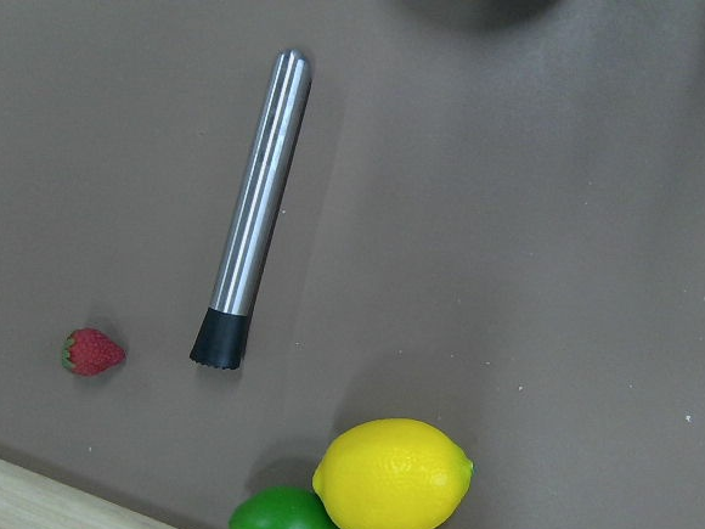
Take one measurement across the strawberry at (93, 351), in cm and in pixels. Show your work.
Real size ≈ 3.0 cm
Edge pixels: (93, 328), (93, 373)
Size in the image = 373 - 328 = 45 px
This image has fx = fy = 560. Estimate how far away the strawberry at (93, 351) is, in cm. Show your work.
Distance = focal length * real size / size in the image = 560 * 3.0 / 45 = 37.3 cm
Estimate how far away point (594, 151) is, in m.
0.340
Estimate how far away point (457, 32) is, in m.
0.355
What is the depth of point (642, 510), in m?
0.334
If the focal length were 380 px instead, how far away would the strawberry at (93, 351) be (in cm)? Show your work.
Distance = focal length * real size / size in the image = 380 * 3.0 / 45 = 25.3 cm
